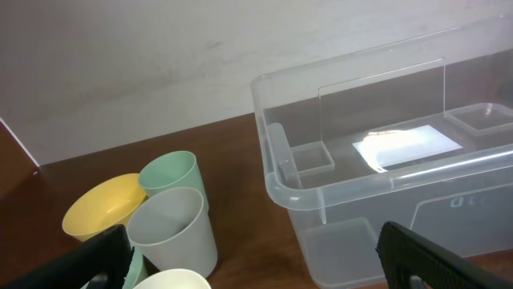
How far is the green cup at (171, 172) from the end of the gripper fingers?
A) 16 cm B) 29 cm
=> B) 29 cm
How far is the container at (385, 117) from the end of the gripper fingers?
A) 15 cm B) 24 cm C) 40 cm
=> C) 40 cm
